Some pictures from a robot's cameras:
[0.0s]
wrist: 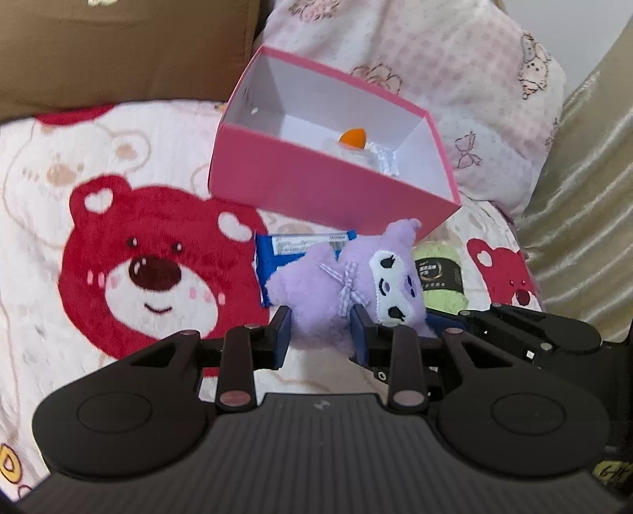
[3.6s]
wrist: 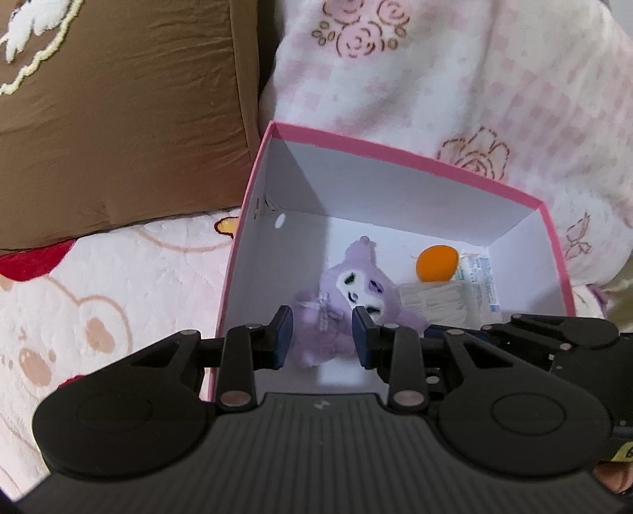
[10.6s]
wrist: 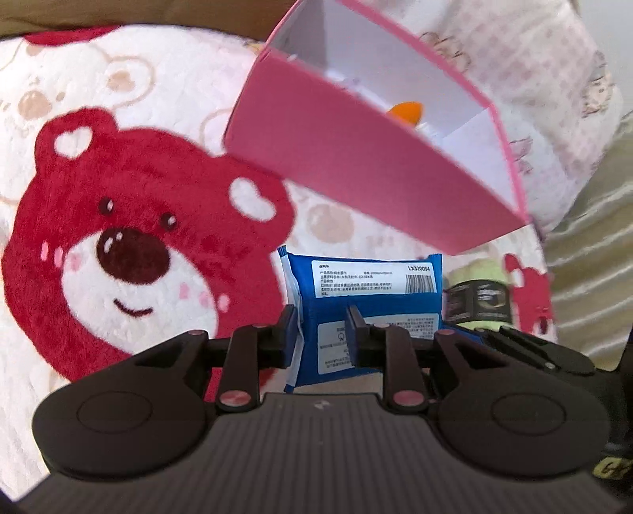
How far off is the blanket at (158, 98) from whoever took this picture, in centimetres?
About 22.2 cm.

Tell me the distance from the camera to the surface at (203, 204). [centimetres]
It's 21.3 cm away.

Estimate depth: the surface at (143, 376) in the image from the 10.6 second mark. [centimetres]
I'd estimate 6.2 cm.

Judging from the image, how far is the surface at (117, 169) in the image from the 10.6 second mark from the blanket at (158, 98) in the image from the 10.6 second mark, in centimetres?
That's roughly 8.6 cm.

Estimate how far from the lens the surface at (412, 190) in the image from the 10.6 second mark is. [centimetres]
24.3 cm, roughly.

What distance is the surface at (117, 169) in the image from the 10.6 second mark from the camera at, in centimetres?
Its depth is about 18.4 cm.

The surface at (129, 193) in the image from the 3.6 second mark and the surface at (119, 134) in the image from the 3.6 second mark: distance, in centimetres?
I get 6.0 cm.

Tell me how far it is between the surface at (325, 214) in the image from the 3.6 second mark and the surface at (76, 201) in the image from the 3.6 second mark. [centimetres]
Around 25.5 cm.

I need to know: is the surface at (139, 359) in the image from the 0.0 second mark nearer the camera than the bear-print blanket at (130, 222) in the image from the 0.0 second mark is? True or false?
True

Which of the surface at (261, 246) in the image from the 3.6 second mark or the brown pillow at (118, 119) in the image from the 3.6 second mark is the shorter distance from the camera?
Looks like the brown pillow at (118, 119) in the image from the 3.6 second mark.

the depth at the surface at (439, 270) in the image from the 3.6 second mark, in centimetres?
It's 27.8 cm away.

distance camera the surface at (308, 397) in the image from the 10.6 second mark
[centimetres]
It's 6.2 cm away.

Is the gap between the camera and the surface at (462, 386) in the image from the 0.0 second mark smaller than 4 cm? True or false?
False

